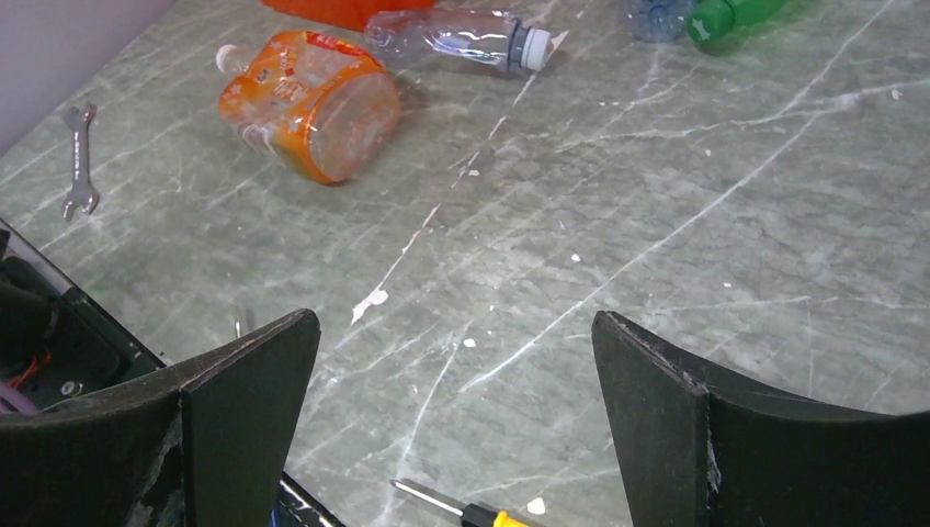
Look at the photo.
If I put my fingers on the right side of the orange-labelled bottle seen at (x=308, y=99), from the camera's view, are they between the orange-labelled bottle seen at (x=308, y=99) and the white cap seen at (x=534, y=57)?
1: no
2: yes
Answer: 2: yes
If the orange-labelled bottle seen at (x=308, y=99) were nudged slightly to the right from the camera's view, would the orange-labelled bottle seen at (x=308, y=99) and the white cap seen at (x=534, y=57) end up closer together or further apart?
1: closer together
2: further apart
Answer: 1: closer together
